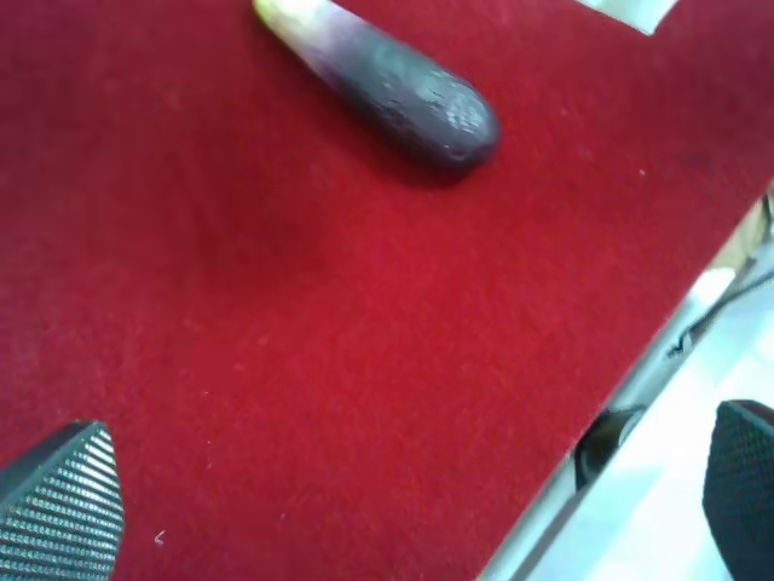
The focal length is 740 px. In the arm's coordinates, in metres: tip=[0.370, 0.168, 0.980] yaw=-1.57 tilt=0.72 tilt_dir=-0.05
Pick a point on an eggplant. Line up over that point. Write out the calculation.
Eggplant: pixel (400, 91)
Spot straight below the gripper: (379, 507)
Gap right in the picture ≈ 0.014 m
Gap up in the picture ≈ 0.192 m
Picture right, in the arm's axes = (cos(yaw), sin(yaw)) = (cos(-1.57), sin(-1.57)) = (0.001, -1.000)
Picture up, in the arm's axes = (-sin(yaw), cos(yaw)) = (1.000, 0.001)
Move = gap right · picture right + gap up · picture up = 0.014 · (0.001, -1.000) + 0.192 · (1.000, 0.001) = (0.192, -0.014) m
New position = tip + move = (0.370, 0.168) + (0.192, -0.014) = (0.562, 0.154) m
Distance to move = √(0.192² + (-0.014)²) = 0.193 m
Lined up before the move (within 0.02 m)? 0.193 ≥ 0.02, so no
